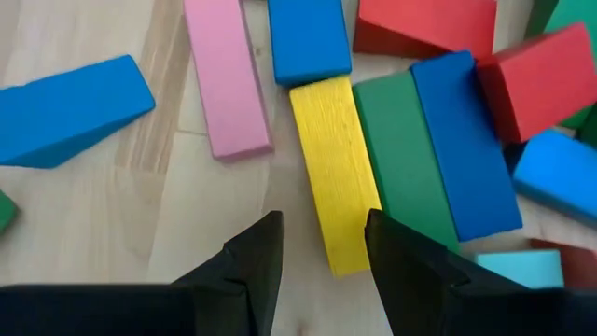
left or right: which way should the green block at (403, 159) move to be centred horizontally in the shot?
left

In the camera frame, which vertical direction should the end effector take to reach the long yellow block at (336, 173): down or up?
up

